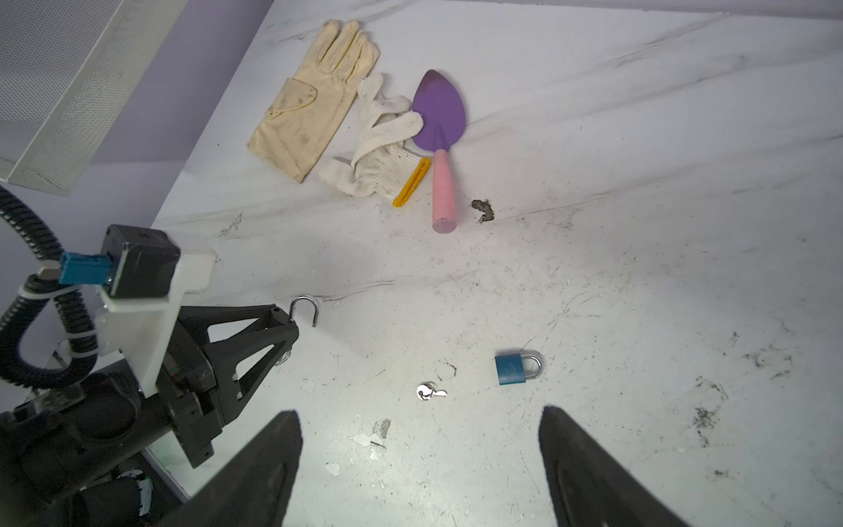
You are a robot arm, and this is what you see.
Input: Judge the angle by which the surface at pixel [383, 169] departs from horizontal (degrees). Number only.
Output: 3
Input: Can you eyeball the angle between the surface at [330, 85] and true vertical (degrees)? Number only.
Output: 81
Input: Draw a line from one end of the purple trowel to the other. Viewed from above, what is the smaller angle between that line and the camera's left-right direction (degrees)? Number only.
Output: 87
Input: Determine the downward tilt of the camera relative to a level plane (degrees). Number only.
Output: 69
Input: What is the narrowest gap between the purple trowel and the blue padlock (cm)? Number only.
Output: 12
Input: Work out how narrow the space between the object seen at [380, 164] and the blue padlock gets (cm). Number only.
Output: 21
